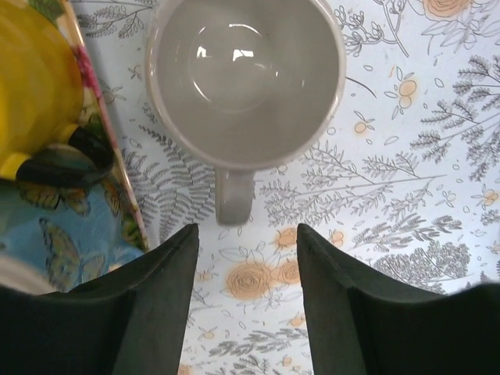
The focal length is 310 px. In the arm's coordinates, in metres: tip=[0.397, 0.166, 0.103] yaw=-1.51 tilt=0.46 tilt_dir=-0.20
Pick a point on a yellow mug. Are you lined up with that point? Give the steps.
Yellow mug: at (41, 76)
Where the gripper would land: (245, 219)
Error right in the image ≈ -0.092 m
Error up in the image ≈ 0.070 m
Image right, in the arm's axes = (cos(yaw), sin(yaw)) = (cos(-1.51), sin(-1.51)) = (0.061, -0.998)
Image up, in the arm's axes = (-sin(yaw), cos(yaw)) = (0.998, 0.061)
Move = error right * image right + error up * image up = -0.092 * (0.061, -0.998) + 0.070 * (0.998, 0.061) = (0.064, 0.096) m
Goal = tip + move = (0.397, 0.166) + (0.064, 0.096) = (0.461, 0.262) m
Distance to move = sqrt(0.064^2 + 0.096^2) = 0.115 m
Lined up (within 0.02 m)? 0.115 >= 0.02, so no
